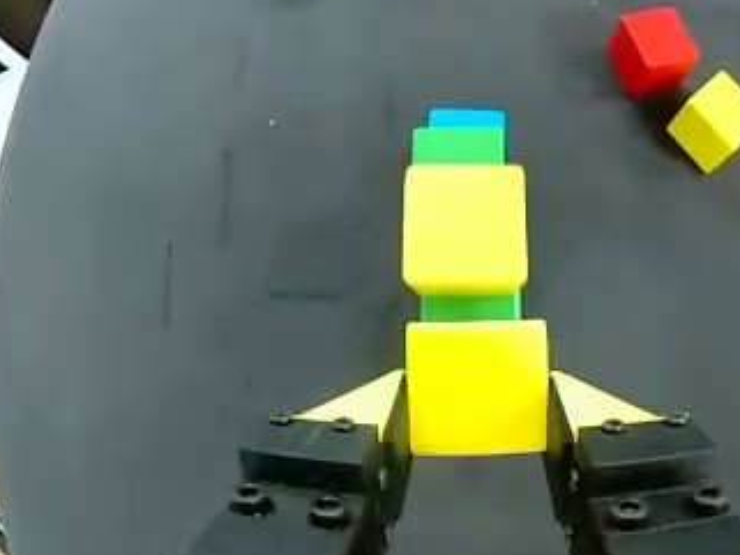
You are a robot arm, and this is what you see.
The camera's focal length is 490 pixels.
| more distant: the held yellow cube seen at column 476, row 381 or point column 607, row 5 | point column 607, row 5 |
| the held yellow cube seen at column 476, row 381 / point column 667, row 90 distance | 0.190 metres |
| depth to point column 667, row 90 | 0.194 metres |
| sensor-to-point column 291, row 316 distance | 0.221 metres |
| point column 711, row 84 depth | 0.162 metres |
